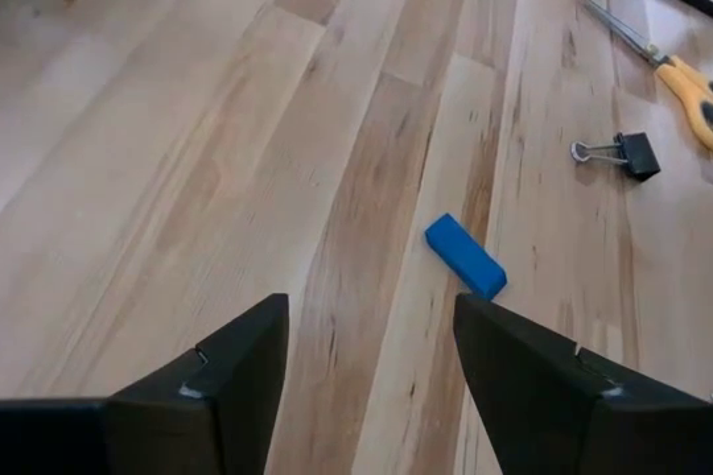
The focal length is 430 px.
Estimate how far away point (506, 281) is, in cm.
23.8
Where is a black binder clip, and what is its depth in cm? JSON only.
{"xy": [633, 147], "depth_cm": 29.7}
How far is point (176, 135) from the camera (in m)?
0.231
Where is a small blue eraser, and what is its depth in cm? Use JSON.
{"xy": [477, 269], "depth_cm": 23.1}
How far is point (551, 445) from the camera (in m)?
0.069
